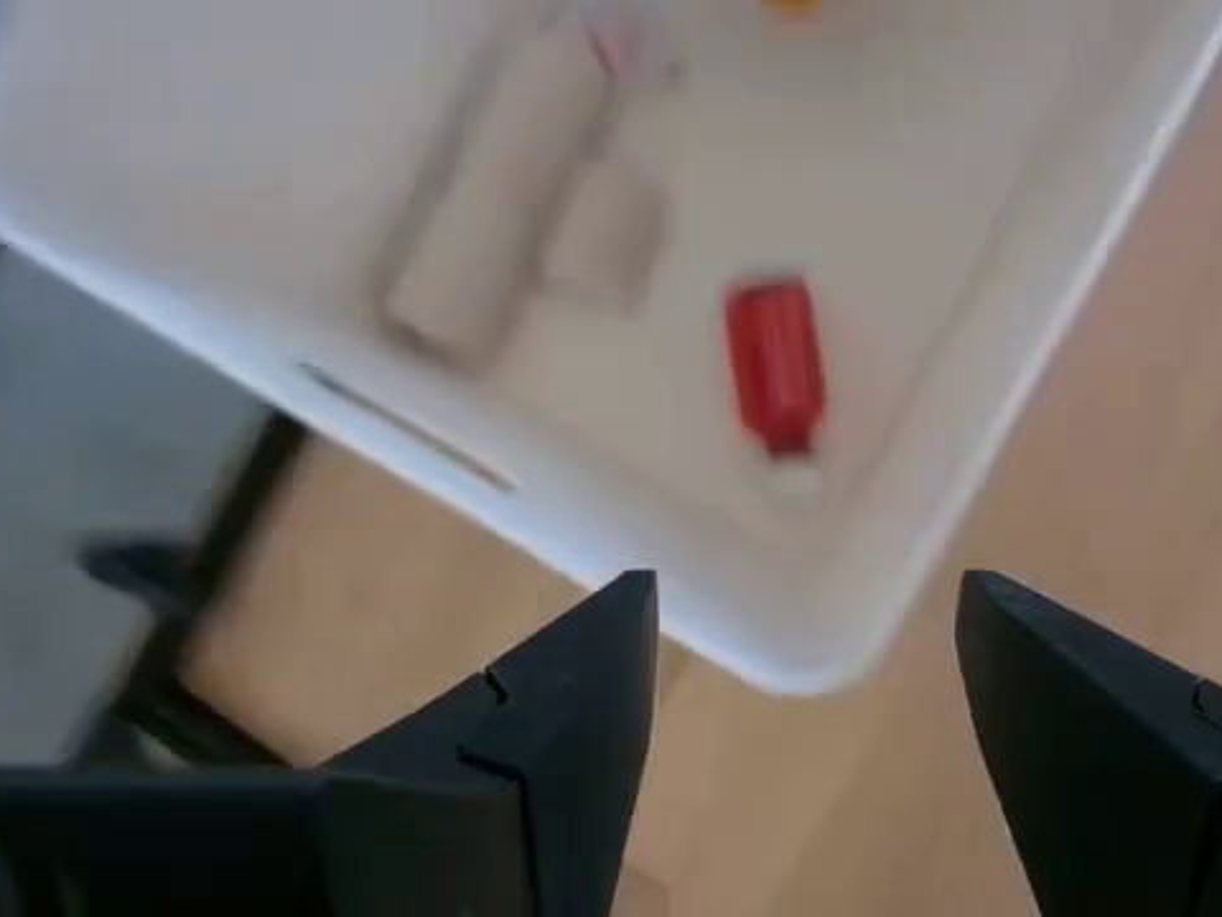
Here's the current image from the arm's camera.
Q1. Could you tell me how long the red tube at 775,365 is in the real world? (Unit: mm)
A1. Judging from the image, the red tube at 775,365 is about 85 mm long.

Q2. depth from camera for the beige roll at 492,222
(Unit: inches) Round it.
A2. The beige roll at 492,222 is at a depth of 15 in.

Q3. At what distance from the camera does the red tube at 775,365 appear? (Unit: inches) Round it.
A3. The red tube at 775,365 is at a depth of 15 in.

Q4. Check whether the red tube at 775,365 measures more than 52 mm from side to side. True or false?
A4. False.

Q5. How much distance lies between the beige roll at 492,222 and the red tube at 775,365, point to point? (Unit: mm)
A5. The actual distance between the beige roll at 492,222 and the red tube at 775,365 is close to 149 mm.

